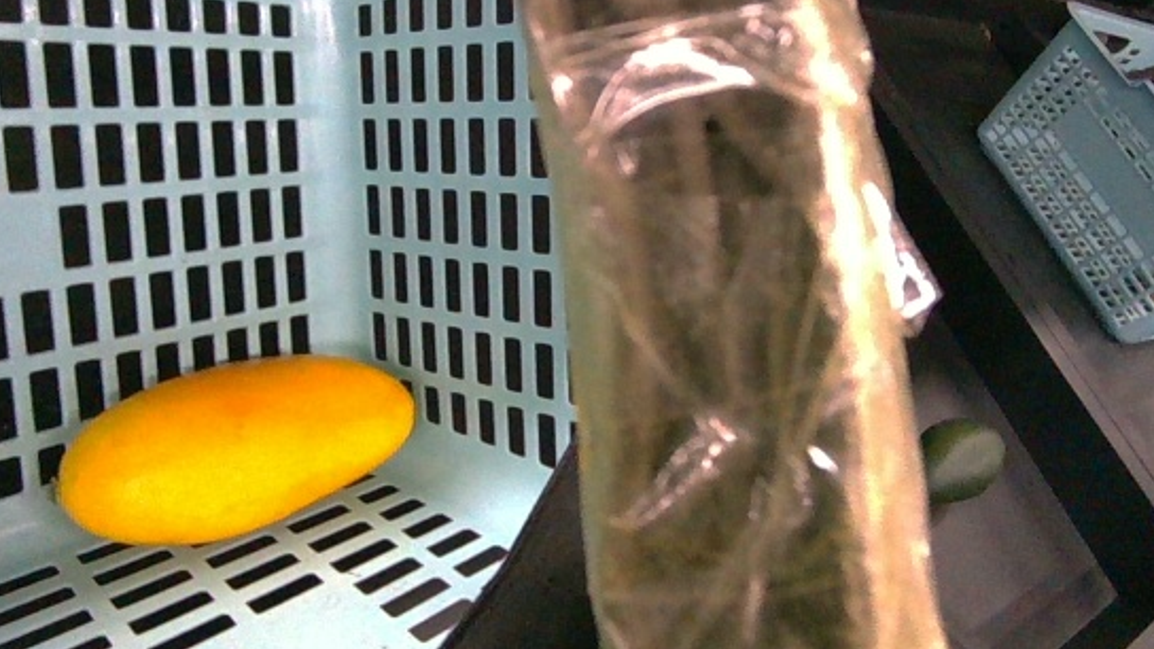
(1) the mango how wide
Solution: 59 mm
